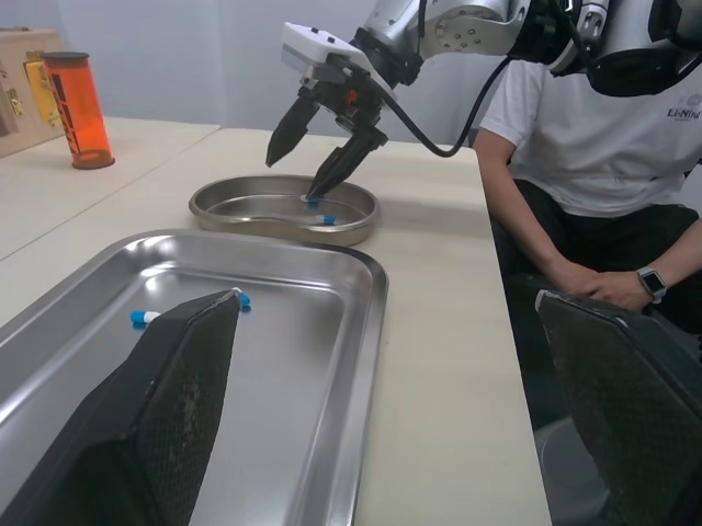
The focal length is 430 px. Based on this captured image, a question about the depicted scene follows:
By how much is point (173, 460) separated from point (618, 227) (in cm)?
104.1

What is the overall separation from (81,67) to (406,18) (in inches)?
14.24

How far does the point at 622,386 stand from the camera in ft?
0.235

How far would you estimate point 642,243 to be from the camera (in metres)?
0.896

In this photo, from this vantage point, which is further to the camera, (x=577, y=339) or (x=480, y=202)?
(x=480, y=202)

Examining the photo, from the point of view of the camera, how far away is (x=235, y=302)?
0.099m

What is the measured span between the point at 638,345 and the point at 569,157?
0.937 m

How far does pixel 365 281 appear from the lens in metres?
0.299

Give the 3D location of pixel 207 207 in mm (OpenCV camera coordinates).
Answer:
(-141, -54, 418)

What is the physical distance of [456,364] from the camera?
0.872 ft

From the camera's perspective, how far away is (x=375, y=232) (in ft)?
1.311

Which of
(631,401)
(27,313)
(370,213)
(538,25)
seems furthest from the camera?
(370,213)

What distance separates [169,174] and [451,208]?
32.6 cm

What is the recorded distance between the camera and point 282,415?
0.225 meters

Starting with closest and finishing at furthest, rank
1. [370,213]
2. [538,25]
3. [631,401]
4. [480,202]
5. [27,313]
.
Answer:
[631,401], [27,313], [538,25], [370,213], [480,202]

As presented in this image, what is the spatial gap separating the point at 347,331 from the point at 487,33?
0.261 m

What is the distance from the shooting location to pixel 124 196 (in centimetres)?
44.9

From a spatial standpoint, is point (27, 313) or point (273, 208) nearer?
point (27, 313)

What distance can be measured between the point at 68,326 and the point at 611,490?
0.291 m

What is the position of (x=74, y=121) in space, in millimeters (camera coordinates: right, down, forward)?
(-318, -162, 485)

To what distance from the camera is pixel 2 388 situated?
0.222 m

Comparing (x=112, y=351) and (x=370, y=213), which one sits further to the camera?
(x=370, y=213)

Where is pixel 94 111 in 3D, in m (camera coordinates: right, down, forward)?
(-0.302, -0.177, 0.497)
